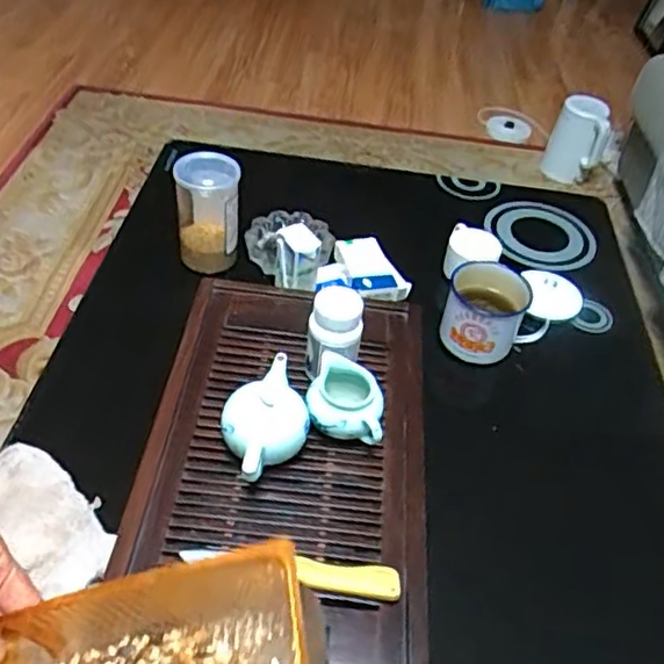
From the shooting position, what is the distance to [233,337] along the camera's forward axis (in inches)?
33.26

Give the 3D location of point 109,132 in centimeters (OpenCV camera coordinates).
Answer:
(-64.4, -57.7, 200.4)

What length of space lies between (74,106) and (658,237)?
1668 mm

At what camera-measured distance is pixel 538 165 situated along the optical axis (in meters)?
2.172

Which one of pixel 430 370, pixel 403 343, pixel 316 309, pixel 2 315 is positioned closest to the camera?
pixel 316 309

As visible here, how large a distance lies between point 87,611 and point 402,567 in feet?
1.039

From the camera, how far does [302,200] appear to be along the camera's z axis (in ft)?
4.048

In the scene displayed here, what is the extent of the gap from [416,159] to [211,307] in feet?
4.467

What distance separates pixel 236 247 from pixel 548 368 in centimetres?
47.2

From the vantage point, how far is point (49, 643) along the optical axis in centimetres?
44.1

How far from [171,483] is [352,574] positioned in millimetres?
209

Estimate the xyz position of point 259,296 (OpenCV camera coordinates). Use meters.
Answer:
(-0.093, -0.046, 0.889)

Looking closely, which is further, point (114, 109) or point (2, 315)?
point (114, 109)

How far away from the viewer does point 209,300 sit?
885 mm

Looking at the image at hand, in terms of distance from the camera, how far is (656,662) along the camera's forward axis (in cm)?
69.9

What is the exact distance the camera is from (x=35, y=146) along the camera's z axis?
1894 mm

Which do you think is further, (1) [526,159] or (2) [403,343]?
(1) [526,159]

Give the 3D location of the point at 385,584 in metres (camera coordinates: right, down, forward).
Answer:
(0.048, 0.226, 0.618)

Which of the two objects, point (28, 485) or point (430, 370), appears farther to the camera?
point (430, 370)

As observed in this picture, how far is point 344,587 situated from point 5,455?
0.386 meters

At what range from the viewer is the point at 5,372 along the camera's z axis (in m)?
1.351

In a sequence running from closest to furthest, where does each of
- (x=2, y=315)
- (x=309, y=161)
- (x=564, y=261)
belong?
(x=564, y=261)
(x=309, y=161)
(x=2, y=315)

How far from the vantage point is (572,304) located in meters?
1.001
